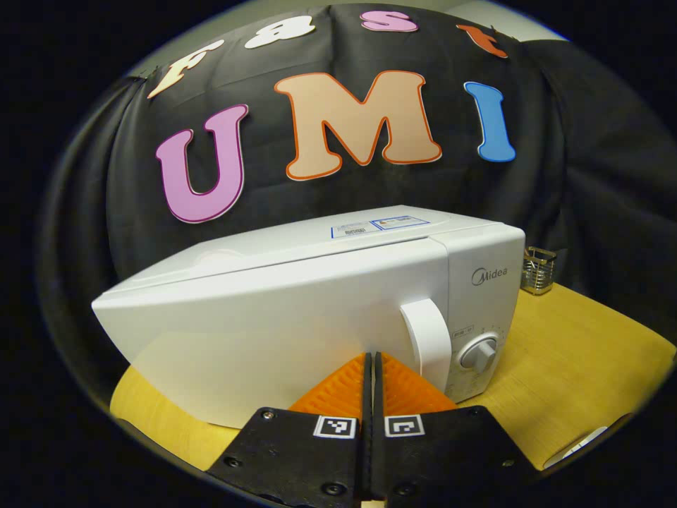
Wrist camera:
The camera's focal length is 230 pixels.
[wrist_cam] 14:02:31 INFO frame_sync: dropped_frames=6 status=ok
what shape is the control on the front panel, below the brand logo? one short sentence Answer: It's a round dial with a raised grip across it.
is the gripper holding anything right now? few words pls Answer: No, nothing held between the fingers.
is the glossy white box-shaped microwave oven seen at (314, 310) behind point (369, 242) depth-wise Answer: no
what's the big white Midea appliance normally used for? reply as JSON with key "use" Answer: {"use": "heating or cooking food"}
Report the depth value at point (273, 221). Answer: roughly 473 millimeters
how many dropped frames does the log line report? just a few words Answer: 6 frames
